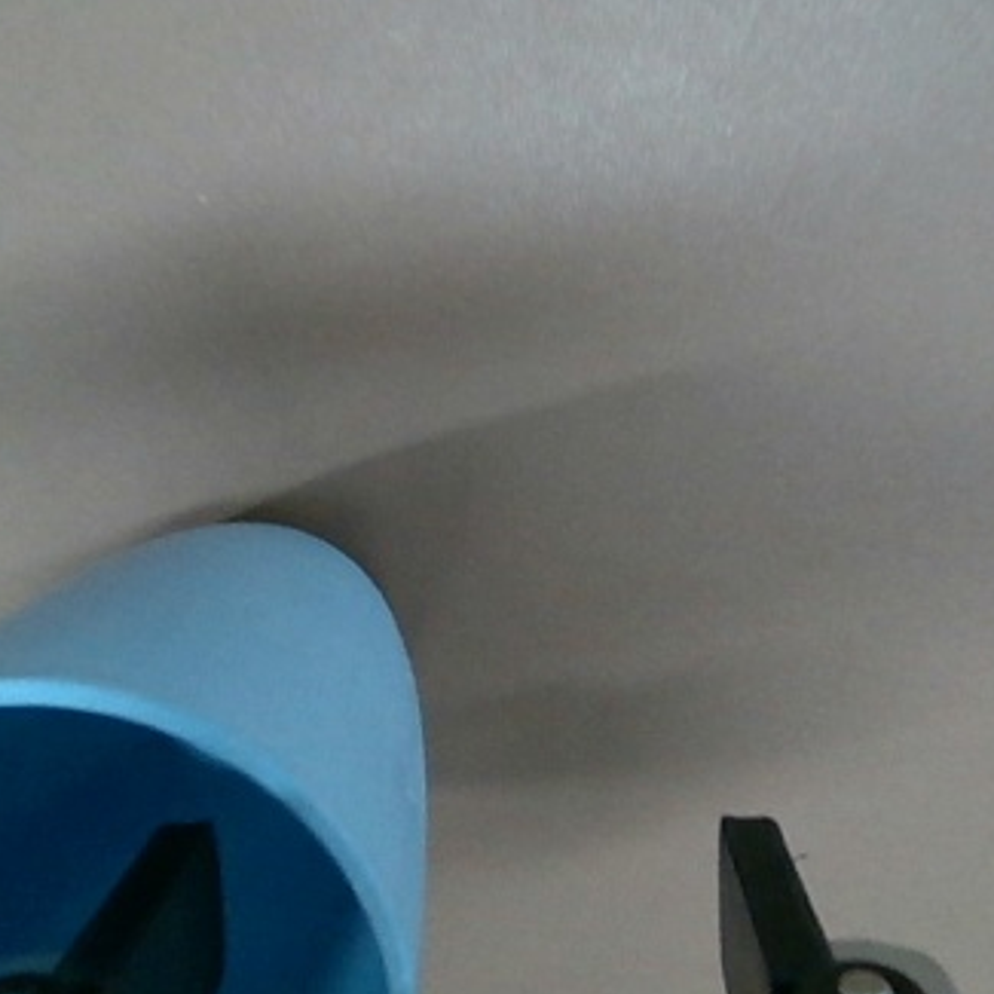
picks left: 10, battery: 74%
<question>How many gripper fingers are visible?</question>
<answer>two</answer>
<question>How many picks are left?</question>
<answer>10 picks</answer>
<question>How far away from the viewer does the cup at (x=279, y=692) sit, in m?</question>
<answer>0.141 metres</answer>
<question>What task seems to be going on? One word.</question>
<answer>grasping</answer>
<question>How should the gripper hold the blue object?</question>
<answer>gently, by its rim</answer>
